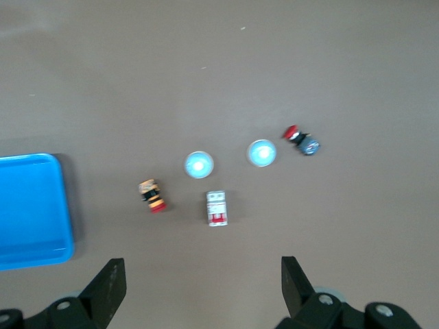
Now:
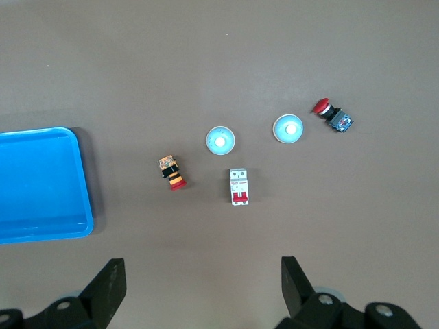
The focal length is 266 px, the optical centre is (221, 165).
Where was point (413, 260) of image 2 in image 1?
[383, 274]
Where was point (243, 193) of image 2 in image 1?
[222, 214]
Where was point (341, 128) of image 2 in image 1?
[310, 152]
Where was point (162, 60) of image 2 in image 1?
[144, 91]
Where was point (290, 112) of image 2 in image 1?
[263, 137]
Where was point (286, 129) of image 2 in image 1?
[259, 154]
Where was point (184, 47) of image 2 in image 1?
[164, 79]
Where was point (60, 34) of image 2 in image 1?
[45, 66]
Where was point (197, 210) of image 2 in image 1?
[177, 232]
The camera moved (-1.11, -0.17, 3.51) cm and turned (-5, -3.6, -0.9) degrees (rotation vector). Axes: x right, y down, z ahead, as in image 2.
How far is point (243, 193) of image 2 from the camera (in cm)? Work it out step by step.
In image 1: (222, 214)
Lens distortion: small
With the camera's turn undone = (222, 214) rotated by (5, 3.6, 0.9) degrees = (238, 191)
Parallax in x = 238 - 243 = -5 px, too small to triangulate
Depth by eye: about 55.7 cm
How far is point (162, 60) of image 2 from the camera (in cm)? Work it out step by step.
In image 1: (144, 91)
Lens distortion: small
With the camera's turn undone = (144, 91) rotated by (5, 3.6, 0.9) degrees = (161, 66)
Parallax in y = 66 - 60 = 6 px, too small to triangulate
Depth by eye: about 57.8 cm
